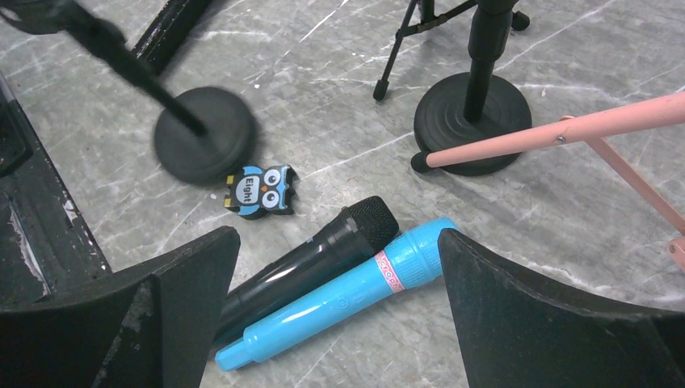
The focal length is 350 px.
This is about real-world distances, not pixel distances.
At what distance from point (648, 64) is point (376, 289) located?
1.114 feet

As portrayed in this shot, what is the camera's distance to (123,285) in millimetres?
84

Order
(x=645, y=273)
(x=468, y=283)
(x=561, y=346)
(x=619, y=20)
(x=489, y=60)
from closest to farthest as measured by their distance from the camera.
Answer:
(x=561, y=346) → (x=468, y=283) → (x=489, y=60) → (x=645, y=273) → (x=619, y=20)

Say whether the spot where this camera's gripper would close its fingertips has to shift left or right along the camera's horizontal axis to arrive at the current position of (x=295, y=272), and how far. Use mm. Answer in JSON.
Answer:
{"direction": "left", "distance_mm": 40}

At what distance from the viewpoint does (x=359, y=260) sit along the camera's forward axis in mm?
298

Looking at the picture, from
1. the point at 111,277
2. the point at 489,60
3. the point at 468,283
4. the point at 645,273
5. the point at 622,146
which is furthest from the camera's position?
the point at 622,146

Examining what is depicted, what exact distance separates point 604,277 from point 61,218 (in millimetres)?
566

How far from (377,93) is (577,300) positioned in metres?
0.324

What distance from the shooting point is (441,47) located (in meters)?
0.389

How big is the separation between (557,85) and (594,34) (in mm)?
73

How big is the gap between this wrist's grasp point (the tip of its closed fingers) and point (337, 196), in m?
0.205

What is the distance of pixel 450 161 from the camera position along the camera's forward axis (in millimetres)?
291

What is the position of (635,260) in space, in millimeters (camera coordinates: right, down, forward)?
(234, 56, 283)

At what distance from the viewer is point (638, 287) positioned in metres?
0.276

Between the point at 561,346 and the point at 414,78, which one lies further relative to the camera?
the point at 414,78

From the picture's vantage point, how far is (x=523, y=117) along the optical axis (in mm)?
325

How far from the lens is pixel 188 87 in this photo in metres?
0.443

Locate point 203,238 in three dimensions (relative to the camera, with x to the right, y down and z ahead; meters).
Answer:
(-0.052, 0.017, 0.125)

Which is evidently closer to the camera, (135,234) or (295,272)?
(295,272)

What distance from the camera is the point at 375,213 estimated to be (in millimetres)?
296

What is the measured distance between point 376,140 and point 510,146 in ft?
0.518

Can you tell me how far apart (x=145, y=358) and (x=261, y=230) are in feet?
0.899

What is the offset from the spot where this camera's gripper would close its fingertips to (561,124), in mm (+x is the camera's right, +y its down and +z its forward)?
(124, -57, 45)

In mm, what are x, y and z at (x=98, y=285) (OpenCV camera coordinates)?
(-62, 23, 86)

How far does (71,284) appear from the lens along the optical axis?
378mm

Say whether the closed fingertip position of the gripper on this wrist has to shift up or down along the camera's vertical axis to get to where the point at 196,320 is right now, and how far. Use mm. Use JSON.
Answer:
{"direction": "down", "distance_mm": 23}
